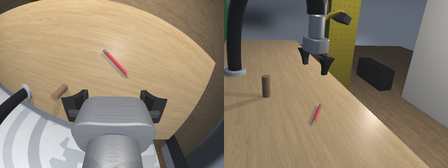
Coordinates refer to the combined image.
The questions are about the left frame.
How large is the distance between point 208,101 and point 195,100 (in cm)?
192.6

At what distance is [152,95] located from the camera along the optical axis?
125 millimetres

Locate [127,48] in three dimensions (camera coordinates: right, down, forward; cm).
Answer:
(4.7, -10.9, 27.3)

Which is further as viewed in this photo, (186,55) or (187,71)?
(187,71)

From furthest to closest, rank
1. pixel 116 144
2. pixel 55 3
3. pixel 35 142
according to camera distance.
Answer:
pixel 35 142, pixel 55 3, pixel 116 144

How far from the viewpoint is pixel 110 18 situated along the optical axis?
236 mm

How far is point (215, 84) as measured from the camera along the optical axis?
3.545 feet

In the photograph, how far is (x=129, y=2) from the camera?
766 millimetres

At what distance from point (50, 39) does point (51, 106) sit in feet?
1.002

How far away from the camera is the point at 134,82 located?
0.316 m

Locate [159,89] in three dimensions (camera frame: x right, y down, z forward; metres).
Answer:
(0.183, 0.022, 0.323)

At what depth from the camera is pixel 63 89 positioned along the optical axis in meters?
0.302

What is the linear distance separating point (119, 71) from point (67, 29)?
0.745ft

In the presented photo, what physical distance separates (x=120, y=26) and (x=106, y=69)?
147mm

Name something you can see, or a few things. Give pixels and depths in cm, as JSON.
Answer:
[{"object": "cylinder", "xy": [59, 92], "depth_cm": 27.7}, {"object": "pen", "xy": [115, 61], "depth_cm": 28.2}]

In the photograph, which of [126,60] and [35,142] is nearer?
[126,60]

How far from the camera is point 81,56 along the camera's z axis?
28.7 centimetres

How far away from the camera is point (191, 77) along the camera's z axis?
29.4 centimetres
